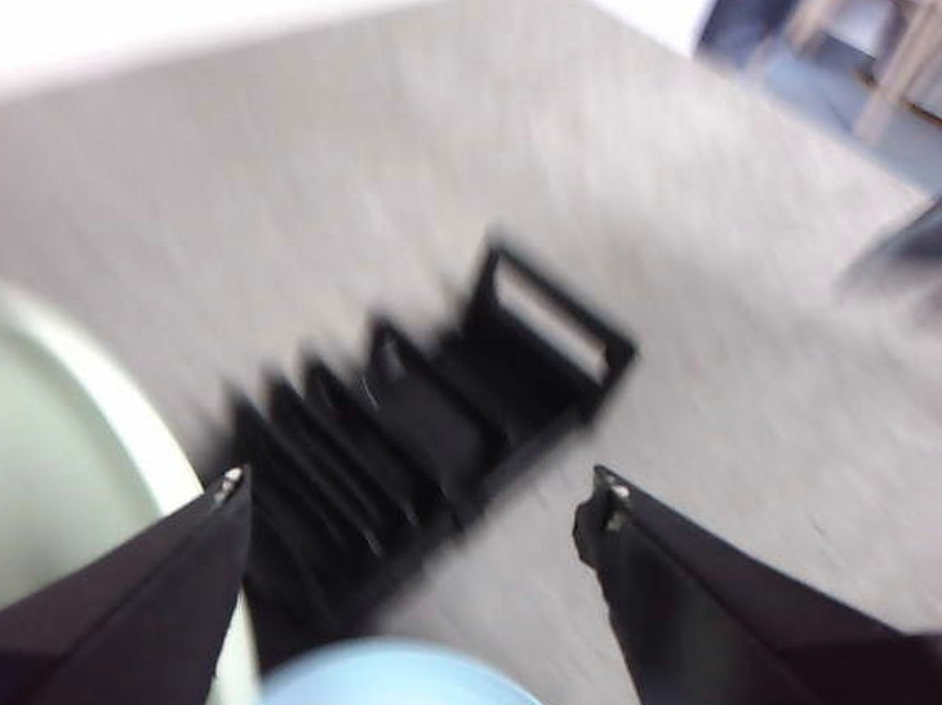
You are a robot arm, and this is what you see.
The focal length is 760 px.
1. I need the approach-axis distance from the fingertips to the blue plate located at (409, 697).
16.3 cm
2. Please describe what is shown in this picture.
The blurred picture shows a black slotted rack on a pale grey-beige surface, with a pale green rounded object at the left, a light blue rounded object at the bottom, and two dark gripper fingers in the foreground.
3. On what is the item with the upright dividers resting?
On a pale grey-beige surface
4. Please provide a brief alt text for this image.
Blurred gripper view of a black slotted rack on a light tabletop beside pale green and light blue items.
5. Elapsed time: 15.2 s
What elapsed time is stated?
15.2 s
